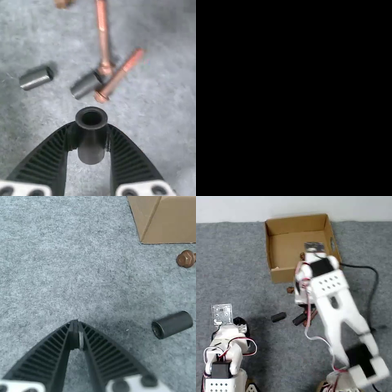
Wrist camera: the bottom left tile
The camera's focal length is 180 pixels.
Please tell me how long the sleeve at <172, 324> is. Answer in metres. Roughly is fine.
approx. 0.04 m
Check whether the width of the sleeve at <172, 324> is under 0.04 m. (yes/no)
yes
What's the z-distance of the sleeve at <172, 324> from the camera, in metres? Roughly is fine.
approx. 0.17 m
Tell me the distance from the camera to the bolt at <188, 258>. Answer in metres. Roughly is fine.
approx. 0.21 m
